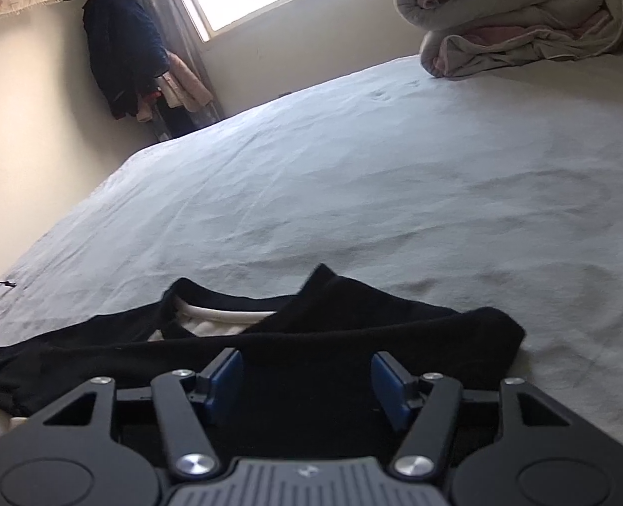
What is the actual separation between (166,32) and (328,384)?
8.746ft

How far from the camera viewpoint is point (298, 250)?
315 millimetres

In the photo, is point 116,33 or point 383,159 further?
point 116,33

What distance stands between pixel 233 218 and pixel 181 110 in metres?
2.266

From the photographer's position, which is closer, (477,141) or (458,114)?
(477,141)

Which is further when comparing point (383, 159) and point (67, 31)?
point (67, 31)

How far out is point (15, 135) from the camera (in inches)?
59.91

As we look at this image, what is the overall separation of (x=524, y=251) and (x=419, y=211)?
10.1cm

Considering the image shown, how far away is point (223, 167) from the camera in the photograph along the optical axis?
0.693 m

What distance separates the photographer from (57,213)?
1773 millimetres

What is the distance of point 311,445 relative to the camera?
0.141m

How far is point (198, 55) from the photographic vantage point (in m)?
2.226

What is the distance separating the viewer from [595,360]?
0.126m

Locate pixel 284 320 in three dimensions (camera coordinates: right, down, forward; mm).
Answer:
(-16, 41, 223)

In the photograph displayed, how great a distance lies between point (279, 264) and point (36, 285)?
25.36 inches

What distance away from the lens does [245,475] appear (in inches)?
2.06

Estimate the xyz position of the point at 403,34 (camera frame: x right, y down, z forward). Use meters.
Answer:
(0.536, -1.281, 1.862)

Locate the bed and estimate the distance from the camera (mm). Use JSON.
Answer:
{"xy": [403, 186], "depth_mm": 333}
